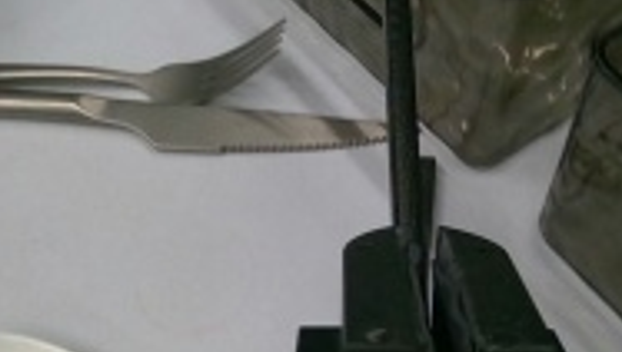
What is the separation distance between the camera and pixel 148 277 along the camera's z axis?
236 millimetres

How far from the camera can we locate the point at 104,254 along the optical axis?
0.797 feet

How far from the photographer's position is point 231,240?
0.791 feet

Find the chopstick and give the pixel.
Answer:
[400,34]

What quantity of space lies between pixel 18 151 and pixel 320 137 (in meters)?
0.113

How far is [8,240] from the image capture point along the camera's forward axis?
25.0 cm

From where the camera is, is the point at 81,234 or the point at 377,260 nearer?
the point at 377,260

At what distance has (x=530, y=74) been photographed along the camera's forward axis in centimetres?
22.3

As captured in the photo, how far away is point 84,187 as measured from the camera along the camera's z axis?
10.30 inches

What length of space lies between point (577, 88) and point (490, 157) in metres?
0.038

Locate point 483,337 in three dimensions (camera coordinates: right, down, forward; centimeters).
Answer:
(1.8, 1.6, 7.2)

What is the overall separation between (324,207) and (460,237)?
151mm

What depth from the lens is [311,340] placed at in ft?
0.277

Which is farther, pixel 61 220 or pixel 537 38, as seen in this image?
pixel 61 220

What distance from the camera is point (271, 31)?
270 mm

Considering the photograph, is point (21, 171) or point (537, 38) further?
point (21, 171)

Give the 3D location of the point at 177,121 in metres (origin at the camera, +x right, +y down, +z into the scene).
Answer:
(-0.049, -0.020, 0.273)

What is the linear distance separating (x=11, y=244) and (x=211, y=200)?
2.72 inches
